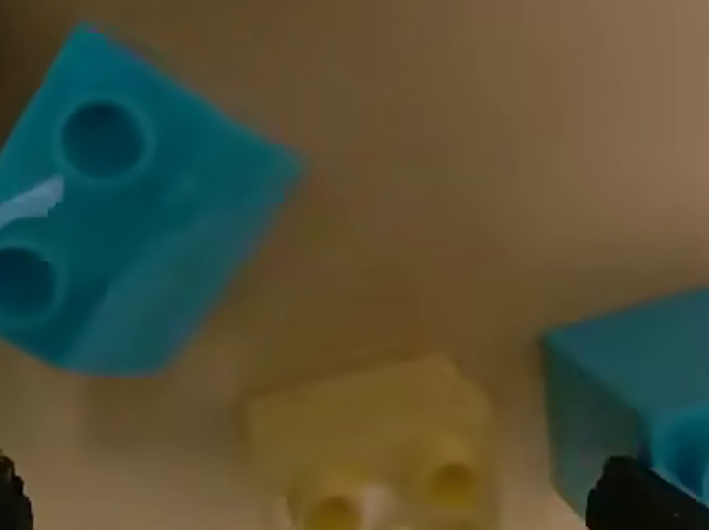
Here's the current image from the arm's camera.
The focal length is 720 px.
Q1. Please report the distance between the fingertips and the tan tray @ (487, 67). A rough figure will do.
A1. 66 millimeters

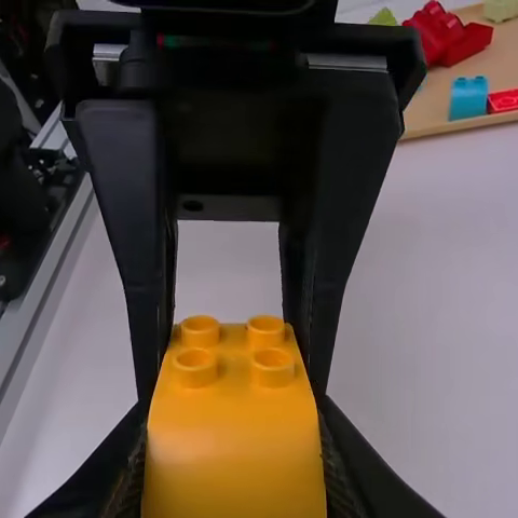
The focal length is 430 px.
Q2. Please report the distance between the fingertips and the block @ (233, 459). A rough figure will do.
A2. 21 millimeters

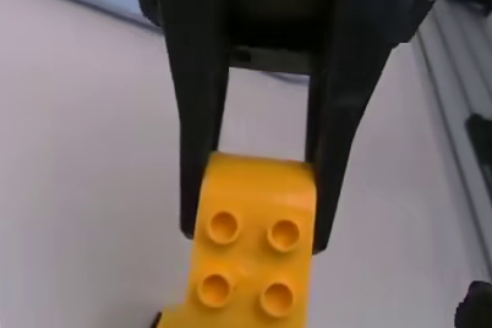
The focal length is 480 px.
Q3. Please report the distance between the fingertips and the held block @ (249, 266). A rough figure will do.
A3. 29 millimeters

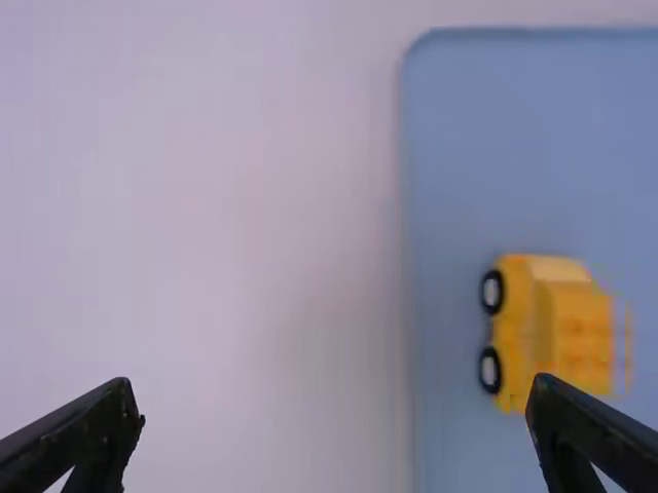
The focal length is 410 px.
Q4. Please report the distance between the fingertips and the blue plastic tray @ (505, 134). A rough figure will do.
A4. 244 millimeters

